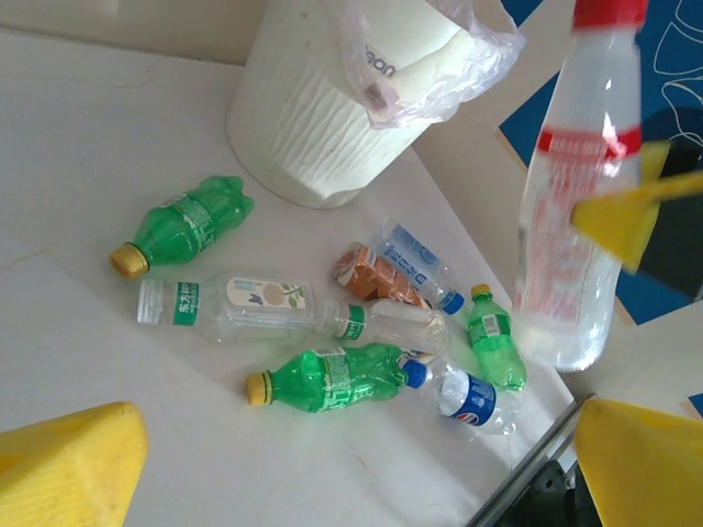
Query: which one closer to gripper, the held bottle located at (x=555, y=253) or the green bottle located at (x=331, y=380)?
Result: The held bottle
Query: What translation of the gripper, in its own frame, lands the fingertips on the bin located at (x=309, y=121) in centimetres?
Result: 5.2cm to the left; 0.7cm up; 42.7cm forward
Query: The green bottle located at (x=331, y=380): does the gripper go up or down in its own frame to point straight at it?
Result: Down
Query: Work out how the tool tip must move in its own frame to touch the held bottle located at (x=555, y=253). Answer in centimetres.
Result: 10.8cm to the right; 2.5cm down; 14.6cm forward
